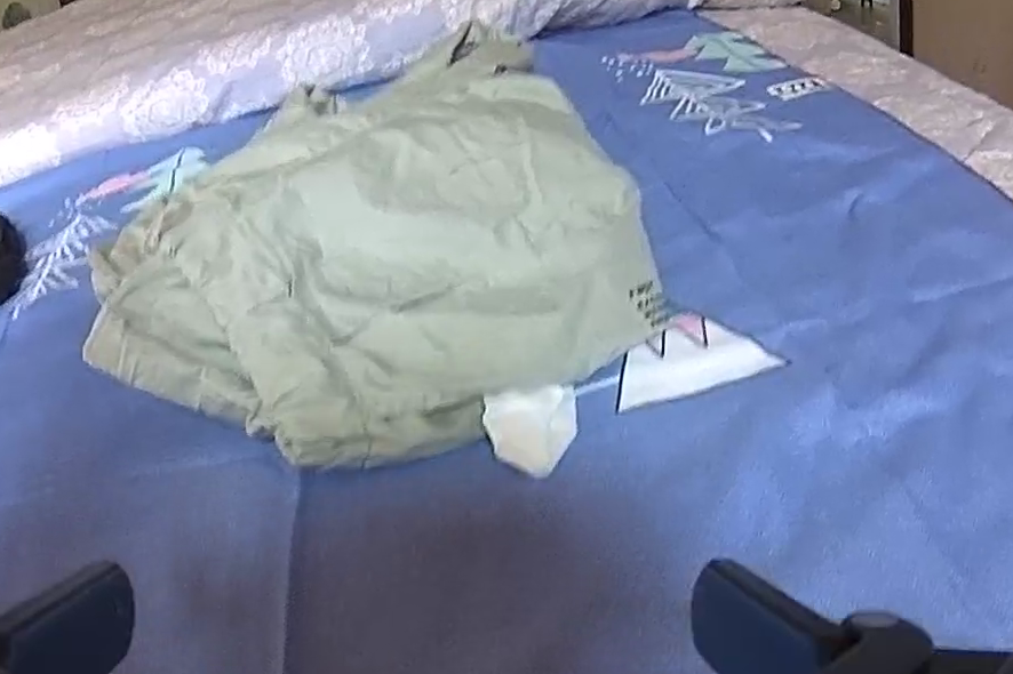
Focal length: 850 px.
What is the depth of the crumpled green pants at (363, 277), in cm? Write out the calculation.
Actual span ~ 27.8 cm
Opposite edges: (157, 395), (596, 146)
Span in pixels = sqrt((596 - 157)**2 + (395 - 146)**2) = 505 px
Distance = focal length * actual span / span in pixels = 850 * 27.8 / 505 = 46.8 cm
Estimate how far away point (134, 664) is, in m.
0.317
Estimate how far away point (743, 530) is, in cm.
30.2
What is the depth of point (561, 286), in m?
0.416
